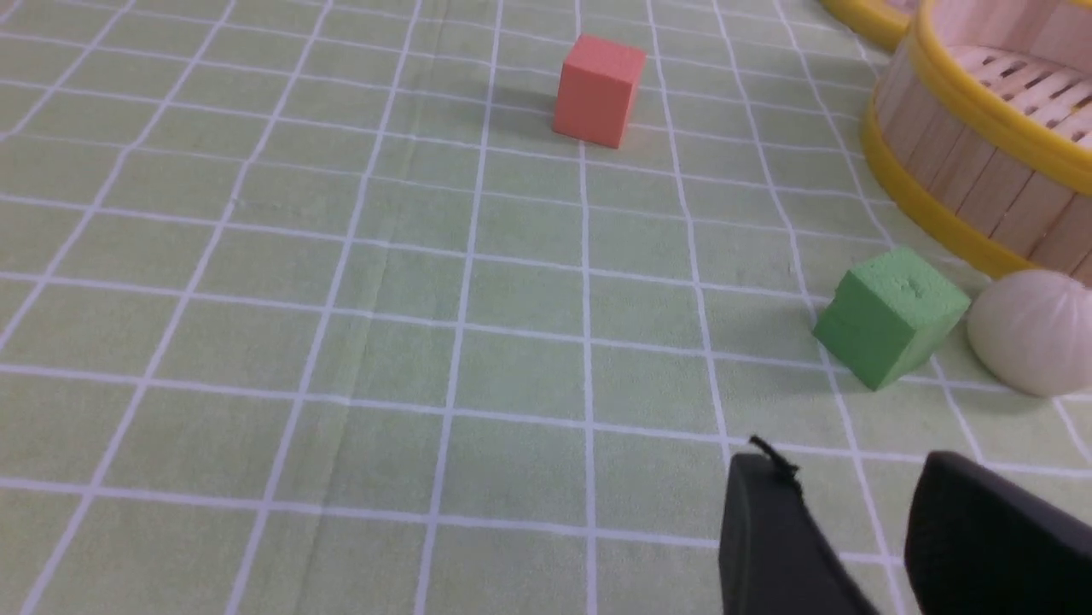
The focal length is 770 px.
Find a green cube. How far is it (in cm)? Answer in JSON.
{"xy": [892, 314], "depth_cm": 28.0}
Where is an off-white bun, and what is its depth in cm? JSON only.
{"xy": [1029, 319], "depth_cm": 29.6}
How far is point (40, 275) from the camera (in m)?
0.273
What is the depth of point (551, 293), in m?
0.308
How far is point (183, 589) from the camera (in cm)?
20.5
